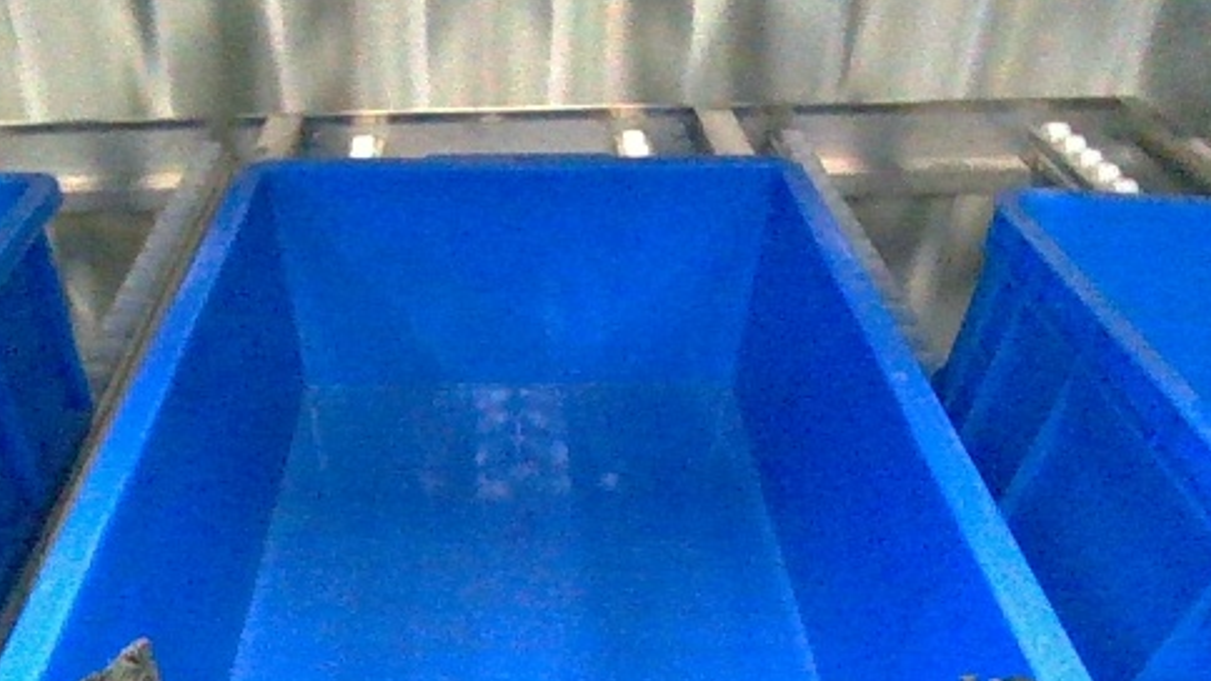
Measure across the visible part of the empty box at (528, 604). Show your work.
Real size ≈ 36.6 cm
Edge pixels: (29, 601), (1050, 608)
Apparent size = √((1050 - 29)² + (608 - 601)²) = 1021 px
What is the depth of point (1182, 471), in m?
0.424
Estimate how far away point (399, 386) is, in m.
0.775
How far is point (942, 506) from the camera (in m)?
0.401
